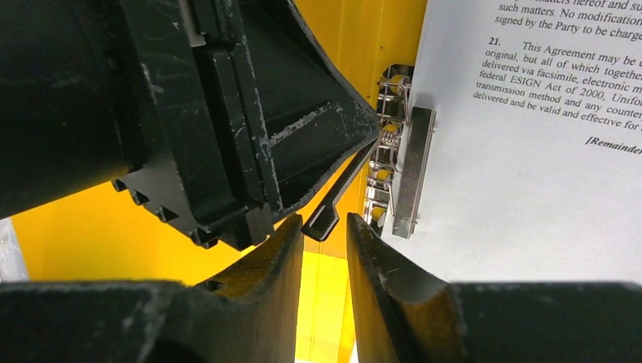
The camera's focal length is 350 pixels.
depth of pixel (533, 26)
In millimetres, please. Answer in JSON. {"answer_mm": 131}
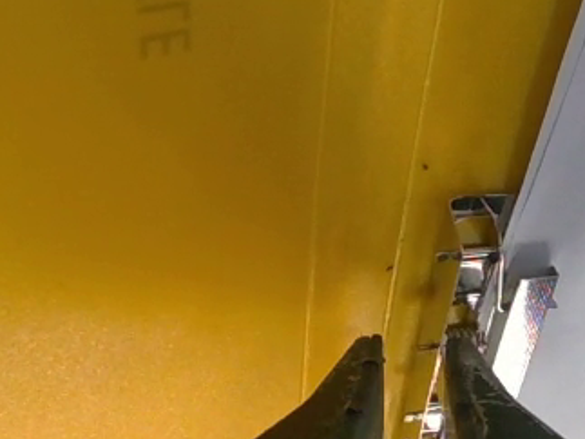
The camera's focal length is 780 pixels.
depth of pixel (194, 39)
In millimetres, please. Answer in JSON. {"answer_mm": 110}
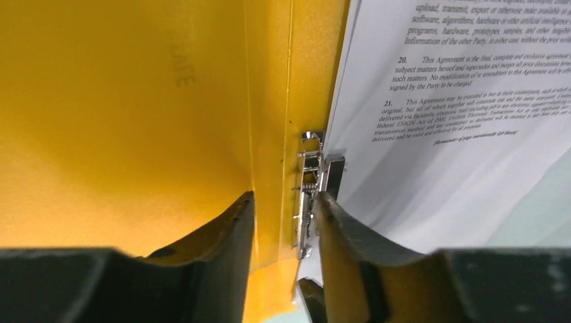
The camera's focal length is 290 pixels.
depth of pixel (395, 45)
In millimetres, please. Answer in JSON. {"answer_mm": 118}
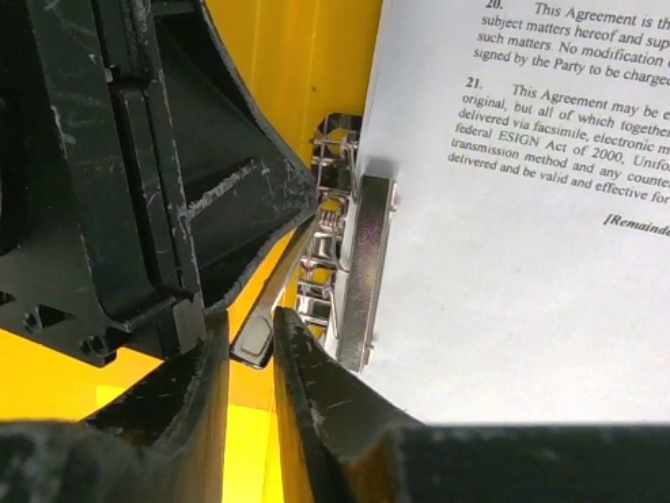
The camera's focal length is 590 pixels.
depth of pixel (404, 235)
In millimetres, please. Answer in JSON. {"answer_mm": 197}
